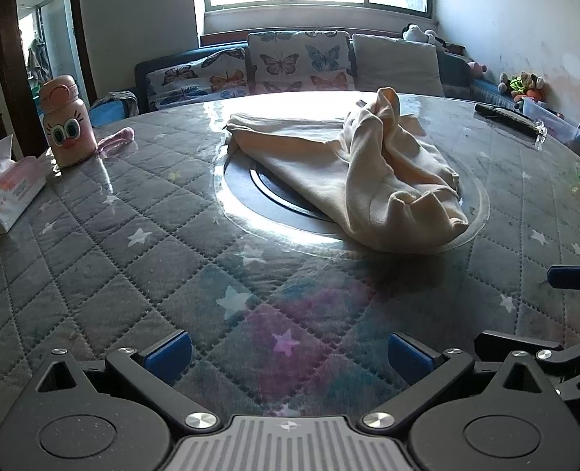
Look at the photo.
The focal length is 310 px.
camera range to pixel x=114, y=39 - 1.47 metres
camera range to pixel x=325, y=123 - 0.44 metres
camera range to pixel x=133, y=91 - 1.57 metres
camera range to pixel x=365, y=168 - 0.24 metres
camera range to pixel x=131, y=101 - 1.43 metres
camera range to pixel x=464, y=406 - 0.06 metres
